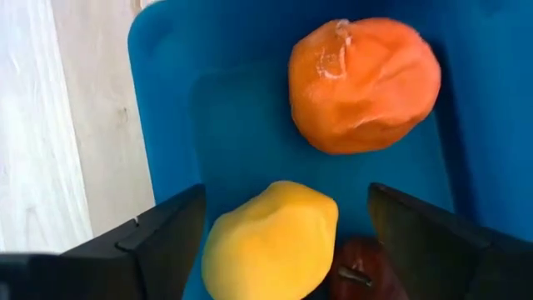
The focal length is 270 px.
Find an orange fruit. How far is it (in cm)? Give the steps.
Pixel: (365, 69)
Opposite edges: (290, 89), (440, 82)
Size in the image = √((440 - 290)² + (89 - 82)²) = 150 px
Physical size ≈ 6.8 cm
Depth = focal length · physical size / size in the image = 270 · 6.8 / 150 = 12.2 cm
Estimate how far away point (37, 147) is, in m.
0.16
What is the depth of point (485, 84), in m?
0.15
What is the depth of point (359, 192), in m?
0.18
